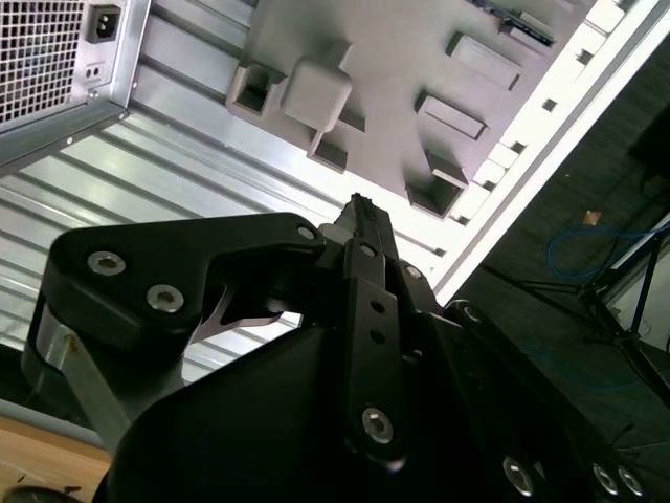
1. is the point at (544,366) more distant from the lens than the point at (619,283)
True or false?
true
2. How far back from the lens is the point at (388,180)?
About 36.7 cm.
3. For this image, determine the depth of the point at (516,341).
149.5 cm, roughly.
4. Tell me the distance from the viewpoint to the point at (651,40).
The point at (651,40) sits about 30.3 cm away.
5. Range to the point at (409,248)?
Roughly 41.0 cm from the viewpoint.
